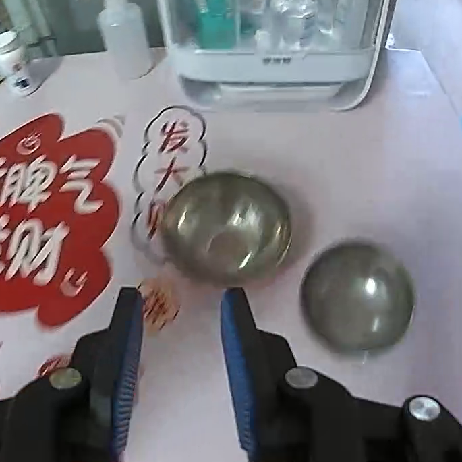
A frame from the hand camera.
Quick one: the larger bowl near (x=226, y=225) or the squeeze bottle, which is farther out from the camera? squeeze bottle
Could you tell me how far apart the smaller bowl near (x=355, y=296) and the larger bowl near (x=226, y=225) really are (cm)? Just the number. 14.4
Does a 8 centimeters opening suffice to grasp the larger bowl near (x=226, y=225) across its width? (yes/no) no
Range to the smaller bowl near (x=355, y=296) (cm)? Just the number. 35.1
